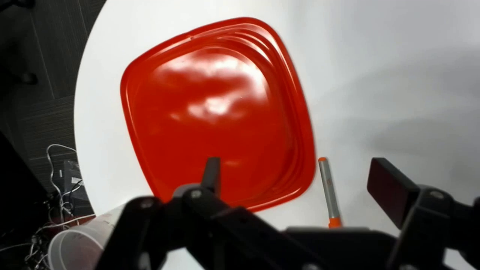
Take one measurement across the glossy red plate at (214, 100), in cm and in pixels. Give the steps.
Physical size ≈ 24.3 cm
Edges: (133, 146), (303, 97)
Size in pixels = √((303 − 133)² + (146 − 97)²) = 177 px
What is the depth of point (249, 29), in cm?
31.9
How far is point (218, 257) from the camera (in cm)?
9.8
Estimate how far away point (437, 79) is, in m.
0.286
